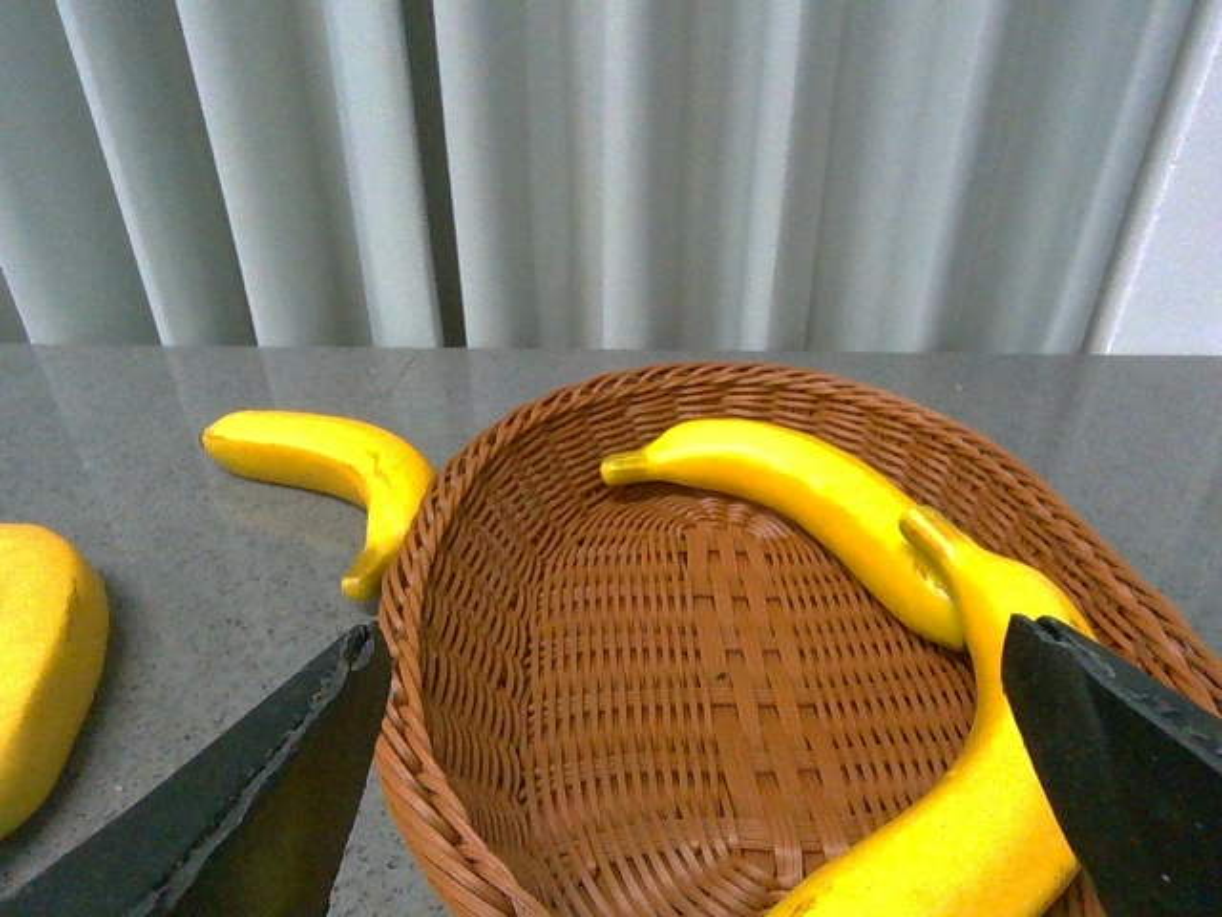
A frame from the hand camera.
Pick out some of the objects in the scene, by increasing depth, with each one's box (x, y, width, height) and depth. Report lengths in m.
- yellow banana: [769, 506, 321, 411], 0.190 m
- yellow banana: [0, 523, 109, 316], 0.284 m
- brown wicker basket: [376, 363, 846, 554], 0.285 m
- yellow banana: [601, 418, 363, 232], 0.333 m
- yellow banana: [200, 411, 232, 189], 0.385 m
- white curtain: [0, 0, 1216, 352], 0.572 m

